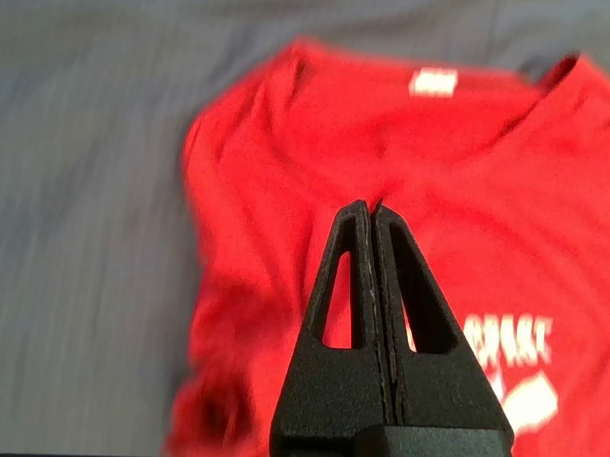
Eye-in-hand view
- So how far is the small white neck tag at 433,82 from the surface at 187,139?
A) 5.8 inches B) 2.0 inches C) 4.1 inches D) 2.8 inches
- A
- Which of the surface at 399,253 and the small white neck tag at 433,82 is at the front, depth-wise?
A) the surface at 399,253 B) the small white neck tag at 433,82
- A
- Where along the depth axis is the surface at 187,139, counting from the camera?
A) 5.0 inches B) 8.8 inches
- B
